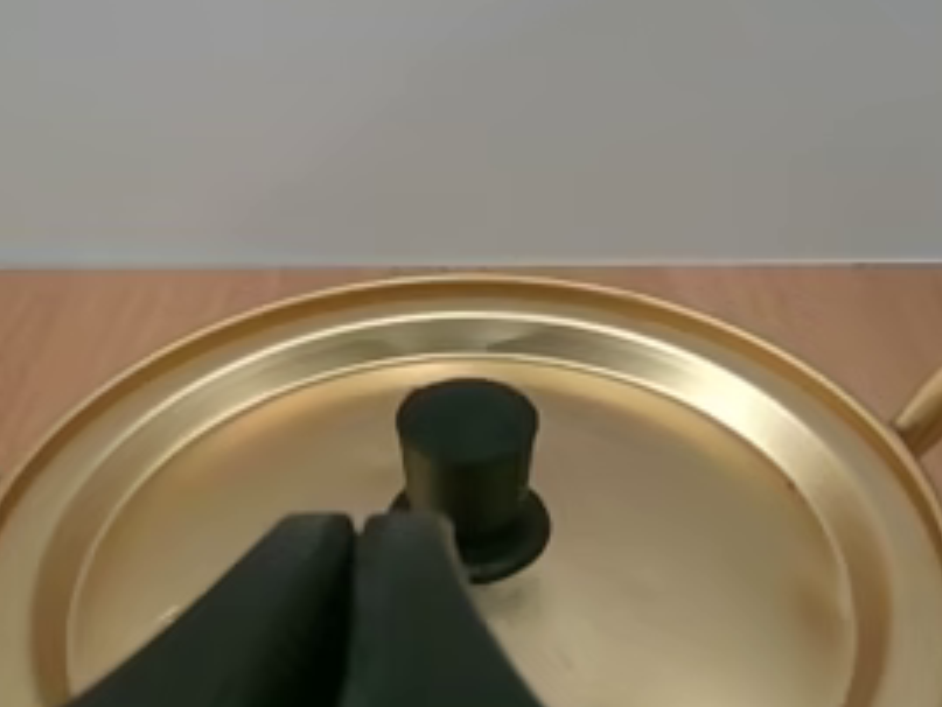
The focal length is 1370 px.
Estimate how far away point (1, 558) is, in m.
0.23
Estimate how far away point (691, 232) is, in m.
0.45
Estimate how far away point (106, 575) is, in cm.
23.1
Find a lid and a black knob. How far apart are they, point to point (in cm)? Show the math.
Lid: at (716, 575), depth ≈ 22.7 cm
Black knob: at (467, 428), depth ≈ 21.6 cm
Difference across the image ≈ 4.9 cm
Depth difference = 22.7 − 21.6 = 1.1 cm
Straight-line distance = √(difference across the image² + depth difference²) = √(4.9² + 1.1²) = 5.0 cm
